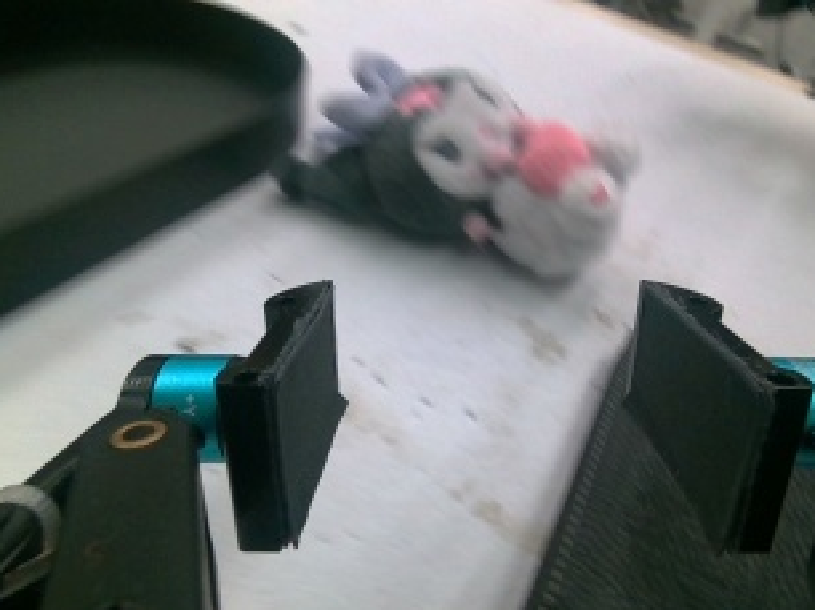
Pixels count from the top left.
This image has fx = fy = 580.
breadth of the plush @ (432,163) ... 6.4 centimeters
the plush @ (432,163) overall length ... 11.5 centimeters
